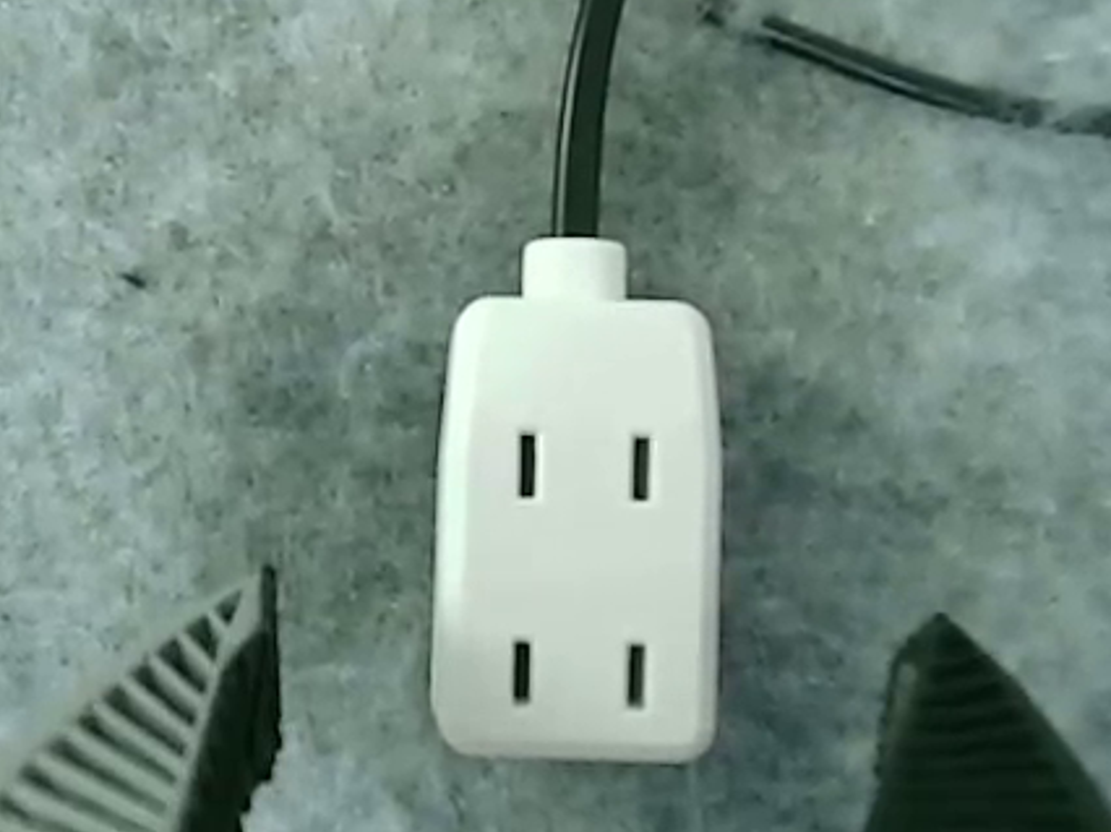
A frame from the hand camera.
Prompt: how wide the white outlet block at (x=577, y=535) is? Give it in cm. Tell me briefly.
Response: Close to 2.8 cm.

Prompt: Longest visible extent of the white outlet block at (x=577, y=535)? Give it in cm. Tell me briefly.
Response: around 5.2 cm

